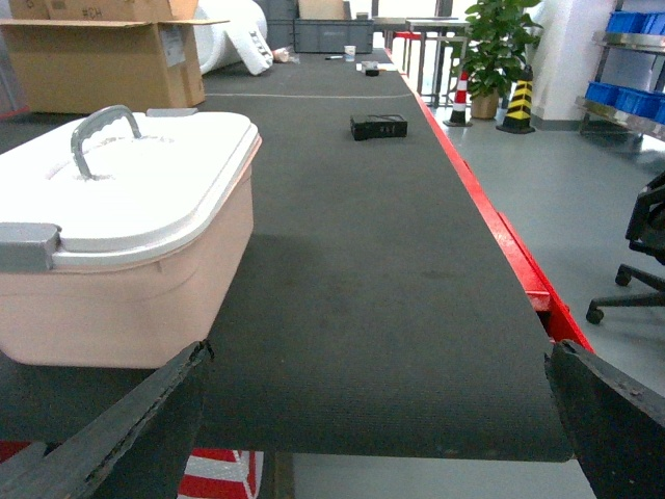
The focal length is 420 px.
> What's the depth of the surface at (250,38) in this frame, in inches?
Around 76.9 in
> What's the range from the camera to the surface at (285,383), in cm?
Around 38.7 cm
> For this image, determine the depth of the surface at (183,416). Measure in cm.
Around 8.8 cm
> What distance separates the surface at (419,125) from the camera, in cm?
Around 117.7 cm
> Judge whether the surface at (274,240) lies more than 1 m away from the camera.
No
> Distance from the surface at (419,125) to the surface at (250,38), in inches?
Around 47.3 in
